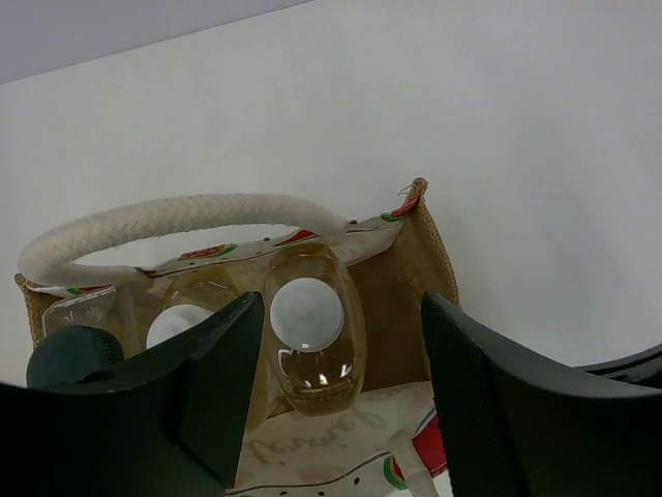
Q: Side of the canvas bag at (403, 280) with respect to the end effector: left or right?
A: right
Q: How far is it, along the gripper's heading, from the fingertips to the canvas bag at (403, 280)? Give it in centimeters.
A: ~12.5 centimetres
